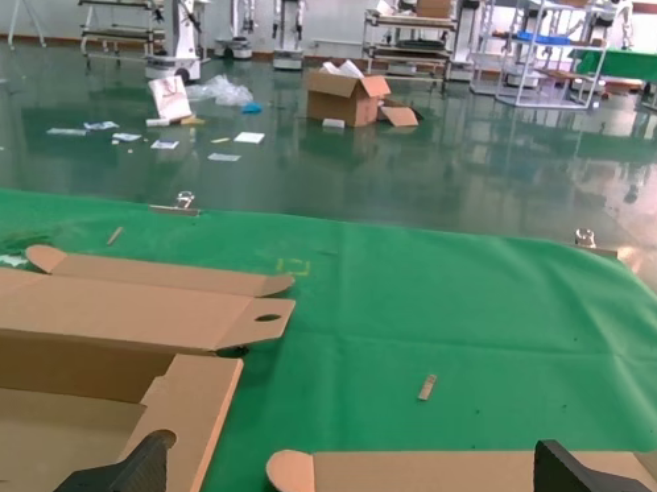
Point (331, 30) lies at roughly 5.70 metres from the camera.
Of the two, point (355, 36) and point (135, 164), the one nearest the camera is point (135, 164).
When point (1, 119) and point (177, 265) are compared by camera distance, the farther is point (1, 119).
Out of point (104, 435) and point (454, 48), the one further from the camera is point (454, 48).
